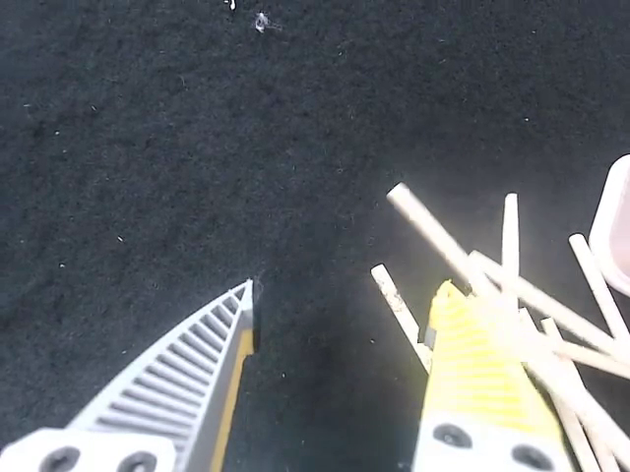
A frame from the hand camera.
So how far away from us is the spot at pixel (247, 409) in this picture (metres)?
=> Around 0.155 metres
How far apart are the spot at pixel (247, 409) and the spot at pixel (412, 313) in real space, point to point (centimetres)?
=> Around 7.1 centimetres
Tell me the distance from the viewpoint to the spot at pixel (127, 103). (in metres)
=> Around 0.190 metres
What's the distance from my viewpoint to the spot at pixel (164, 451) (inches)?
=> Around 2.9 inches
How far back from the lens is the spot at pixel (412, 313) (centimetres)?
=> Around 17.4 centimetres
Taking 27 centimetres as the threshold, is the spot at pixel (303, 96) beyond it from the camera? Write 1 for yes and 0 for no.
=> 0
